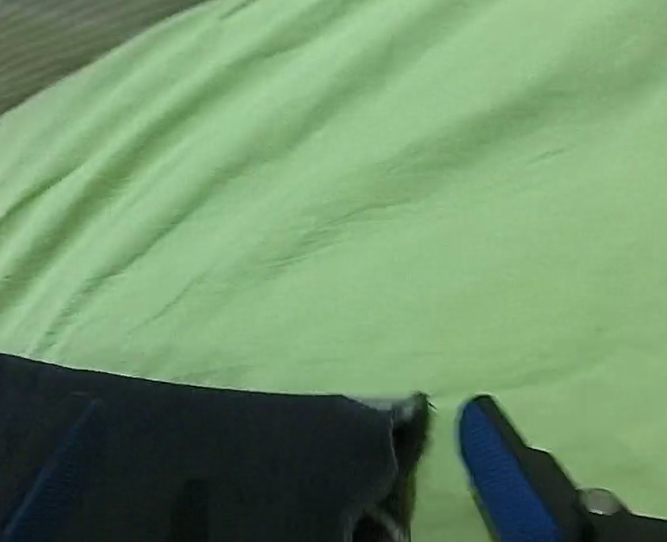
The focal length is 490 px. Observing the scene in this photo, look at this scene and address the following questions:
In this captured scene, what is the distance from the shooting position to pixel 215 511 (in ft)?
0.469

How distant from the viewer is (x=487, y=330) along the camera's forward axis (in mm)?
150

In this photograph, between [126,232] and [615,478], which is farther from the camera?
[126,232]

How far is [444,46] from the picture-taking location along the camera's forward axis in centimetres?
19.3

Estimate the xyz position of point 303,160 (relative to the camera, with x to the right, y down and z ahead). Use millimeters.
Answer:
(-12, -46, 200)

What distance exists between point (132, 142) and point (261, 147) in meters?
0.088

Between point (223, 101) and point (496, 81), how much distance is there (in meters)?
0.133

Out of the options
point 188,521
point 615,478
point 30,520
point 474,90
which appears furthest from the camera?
point 474,90

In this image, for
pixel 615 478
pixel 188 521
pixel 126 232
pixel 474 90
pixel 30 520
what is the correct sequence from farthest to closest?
pixel 126 232
pixel 474 90
pixel 188 521
pixel 615 478
pixel 30 520

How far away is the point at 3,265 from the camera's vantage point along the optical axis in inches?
10.45

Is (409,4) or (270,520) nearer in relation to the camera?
(270,520)

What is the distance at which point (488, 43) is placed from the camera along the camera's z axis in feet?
0.606

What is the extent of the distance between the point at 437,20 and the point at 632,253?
5.24 inches

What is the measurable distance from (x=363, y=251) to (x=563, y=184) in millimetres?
77

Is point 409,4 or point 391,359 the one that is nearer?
point 391,359

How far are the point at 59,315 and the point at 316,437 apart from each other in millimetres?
167

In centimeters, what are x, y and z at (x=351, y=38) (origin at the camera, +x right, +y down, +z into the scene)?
(1.0, -11.1, 21.4)

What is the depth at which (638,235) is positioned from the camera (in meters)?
0.140

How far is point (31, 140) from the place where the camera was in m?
0.293

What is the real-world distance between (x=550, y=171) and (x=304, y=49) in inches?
5.27

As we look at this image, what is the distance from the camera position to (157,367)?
191 mm

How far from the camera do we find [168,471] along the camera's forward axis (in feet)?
0.498

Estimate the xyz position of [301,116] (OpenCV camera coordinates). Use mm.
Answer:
(-14, -69, 209)
